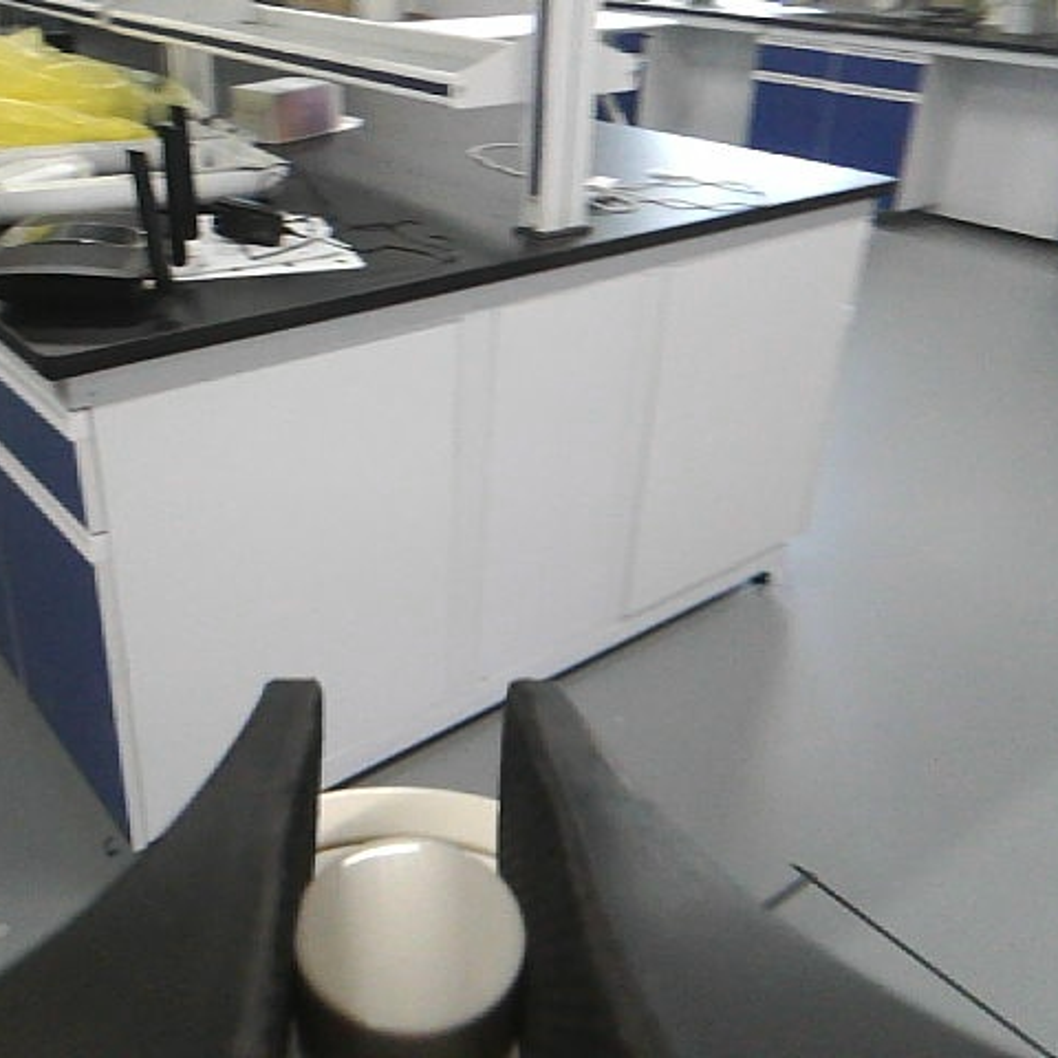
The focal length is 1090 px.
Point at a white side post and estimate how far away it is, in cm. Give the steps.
Pixel: (560, 76)
Edge pixels: (529, 115), (590, 119)
Size in the image = √((590 - 529)² + (119 - 115)²) = 61 px
Real size ≈ 8.2 cm
Depth = focal length · real size / size in the image = 1090 · 8.2 / 61 = 146.5 cm
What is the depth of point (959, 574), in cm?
216.1
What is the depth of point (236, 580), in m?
1.314
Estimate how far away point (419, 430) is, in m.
1.398
